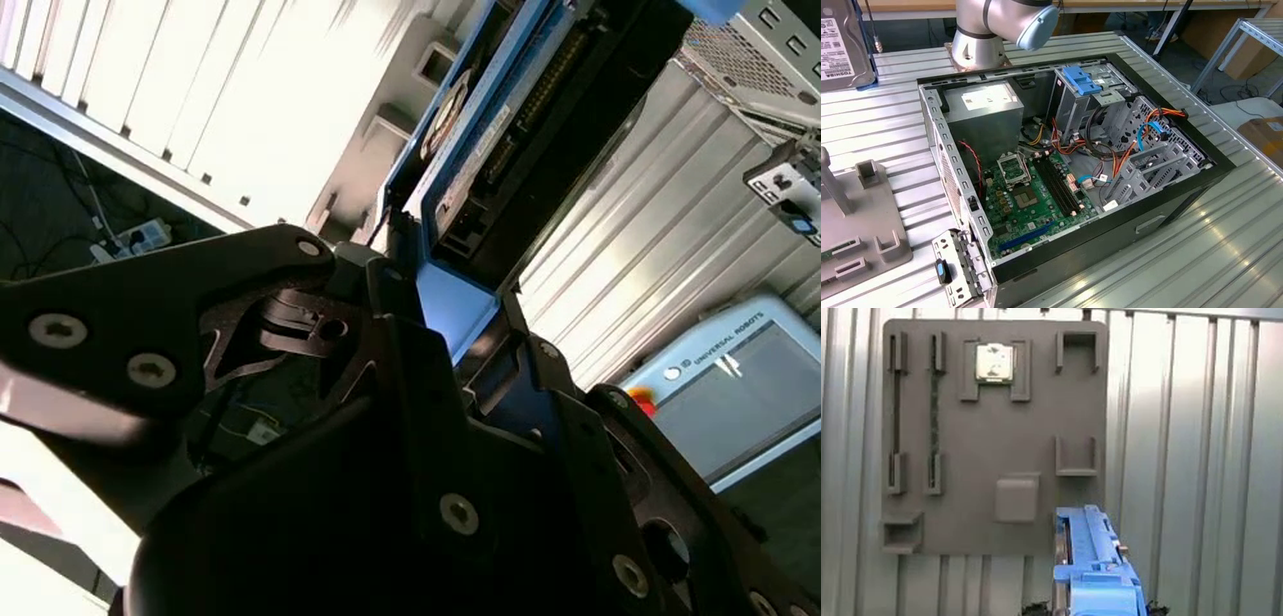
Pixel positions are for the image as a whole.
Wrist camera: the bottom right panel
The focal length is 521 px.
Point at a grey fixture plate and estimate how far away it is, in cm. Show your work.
Pixel: (994, 435)
Endpoints: (991, 557), (995, 320)
Size in pixels = sqrt((995 - 991)**2 + (557 - 320)**2) = 237 px
True size ~ 21.8 cm
Distance from the camera = focal length * true size / size in pixels = 521 * 21.8 / 237 = 47.9 cm
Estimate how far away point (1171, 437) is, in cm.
49.1
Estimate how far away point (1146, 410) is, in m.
0.490
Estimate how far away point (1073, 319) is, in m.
0.487
